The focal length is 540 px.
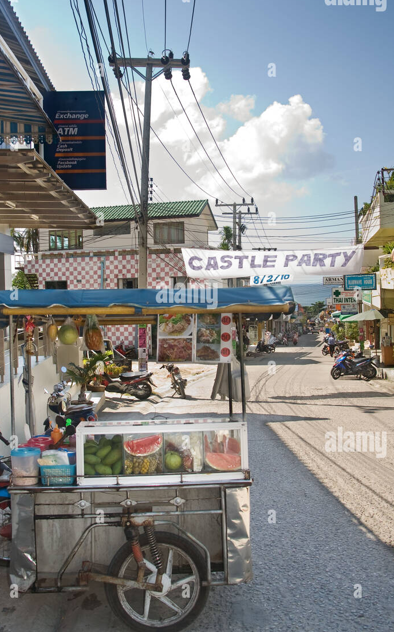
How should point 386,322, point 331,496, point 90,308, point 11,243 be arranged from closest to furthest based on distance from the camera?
point 90,308 < point 331,496 < point 11,243 < point 386,322

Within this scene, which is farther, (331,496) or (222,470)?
(331,496)

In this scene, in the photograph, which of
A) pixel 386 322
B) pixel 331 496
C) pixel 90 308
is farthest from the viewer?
pixel 386 322

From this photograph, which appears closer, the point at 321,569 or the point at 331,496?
the point at 321,569

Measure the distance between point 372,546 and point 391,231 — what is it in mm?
21355

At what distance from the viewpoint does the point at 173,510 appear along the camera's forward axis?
3.94 m

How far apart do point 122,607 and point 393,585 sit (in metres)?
2.30

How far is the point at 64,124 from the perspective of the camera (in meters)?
12.2

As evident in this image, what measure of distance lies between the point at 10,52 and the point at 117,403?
1098cm

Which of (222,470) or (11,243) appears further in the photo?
(11,243)

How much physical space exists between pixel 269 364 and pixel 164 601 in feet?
82.8

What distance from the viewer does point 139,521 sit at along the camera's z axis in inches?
150

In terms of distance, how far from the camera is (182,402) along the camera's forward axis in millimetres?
15716

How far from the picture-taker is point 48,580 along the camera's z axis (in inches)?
155

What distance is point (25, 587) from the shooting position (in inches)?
152

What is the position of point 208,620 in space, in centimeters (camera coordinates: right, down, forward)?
(9, 227, 402)

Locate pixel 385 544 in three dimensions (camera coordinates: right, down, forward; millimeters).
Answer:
(1868, 2274, 5385)

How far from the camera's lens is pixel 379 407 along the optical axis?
47.0 ft

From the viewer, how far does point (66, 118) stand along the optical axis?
12.2 meters

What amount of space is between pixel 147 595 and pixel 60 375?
7.67 meters

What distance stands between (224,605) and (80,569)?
1212mm

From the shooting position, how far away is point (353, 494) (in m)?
7.02

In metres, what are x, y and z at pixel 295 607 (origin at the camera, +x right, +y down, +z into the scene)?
(0.76, 2.26, 4.19)
